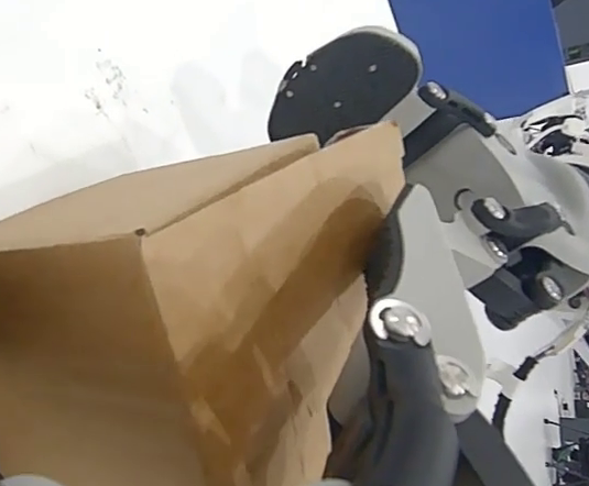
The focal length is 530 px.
**Question:** Compute the norm of the vector from the carton at (102, 349) to the surface at (140, 428). Answer in cm. Digits only.
**Answer:** 1.7

**Question:** How far from the surface at (476, 74) is the surface at (417, 374)? Answer in cm. Digits only.
**Answer:** 114.9

**Question:** what is distance of the carton at (102, 349) to the camera
Answer in cm. Digits only.
**Answer:** 9.2

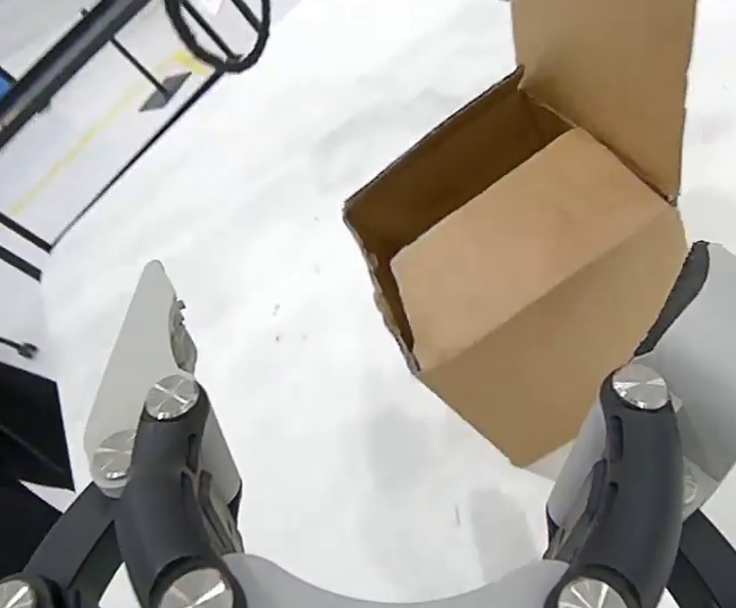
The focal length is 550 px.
**Question:** Compute the norm of the vector from the surface at (9, 13) to the surface at (733, 357). Answer in cm. Digits only.
**Answer:** 29.7

**Question:** How far from the surface at (695, 51) is the surface at (50, 419)? Answer in cm. Digits only.
**Answer:** 81.1

**Question:** what is distance of the surface at (468, 489) to the camera
Answer in cm. Digits only.
**Answer:** 20.6

